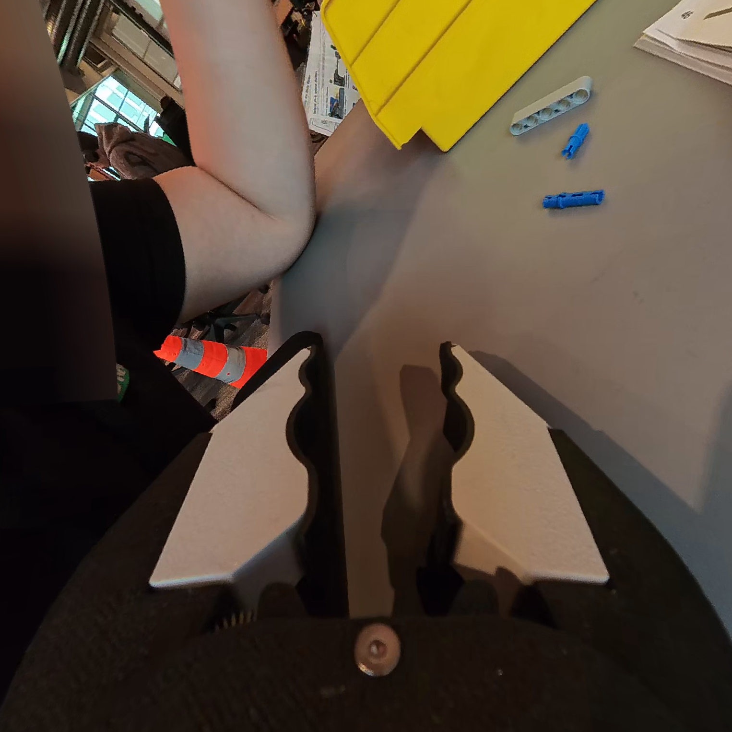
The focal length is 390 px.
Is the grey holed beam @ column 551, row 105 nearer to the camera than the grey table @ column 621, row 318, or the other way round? The grey table
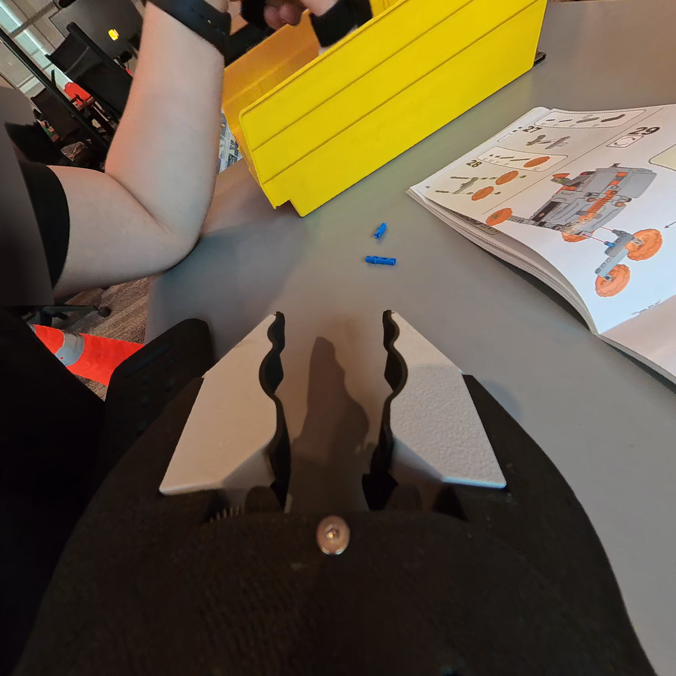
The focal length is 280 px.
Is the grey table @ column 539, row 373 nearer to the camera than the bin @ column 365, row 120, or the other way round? The grey table
